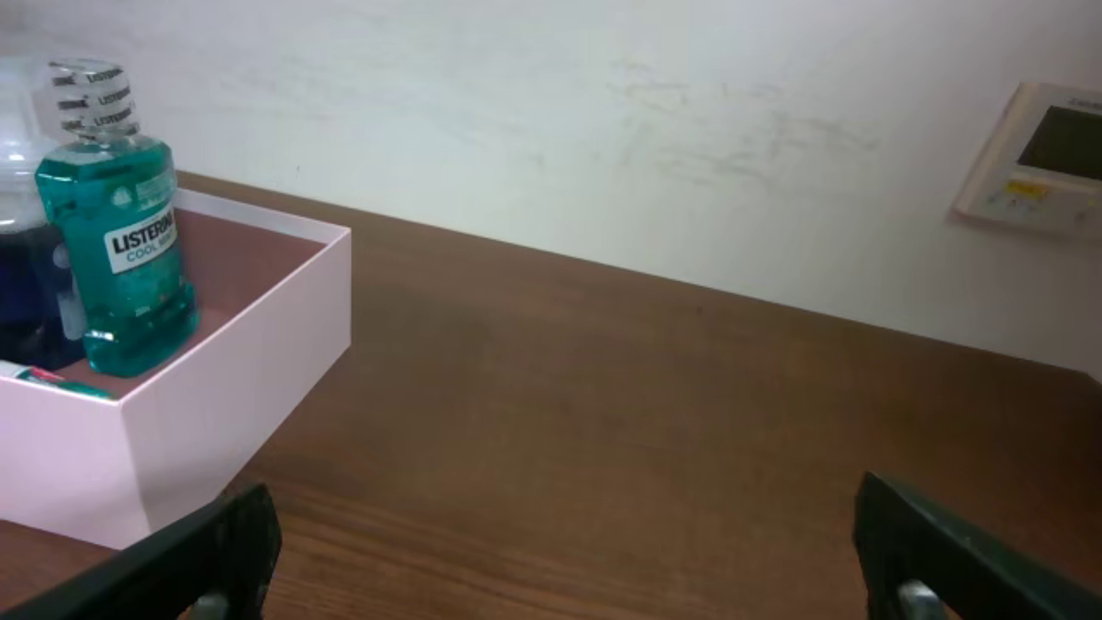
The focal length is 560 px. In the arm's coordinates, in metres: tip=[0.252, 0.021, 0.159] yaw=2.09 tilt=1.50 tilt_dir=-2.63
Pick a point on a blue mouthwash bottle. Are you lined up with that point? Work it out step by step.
Blue mouthwash bottle: pixel (105, 178)
Where the gripper would land if lowered vertically: below the image
Gap right in the image ≈ -0.227 m
Gap up in the image ≈ 0.216 m
Image right, in the arm's axes = (cos(yaw), sin(yaw)) = (cos(2.09), sin(2.09)) = (-0.496, 0.868)
Image up, in the arm's axes = (-sin(yaw), cos(yaw)) = (-0.868, -0.496)
Move = gap right * image right + gap up * image up = -0.227 * (-0.496, 0.868) + 0.216 * (-0.868, -0.496) = (-0.075, -0.304) m
Goal = tip + move = (0.252, 0.021) + (-0.075, -0.304) = (0.177, -0.283) m
Distance to move = sqrt((-0.075)^2 + (-0.304)^2) = 0.313 m
Lined up (within 0.02 m)? 0.313 >= 0.02, so no
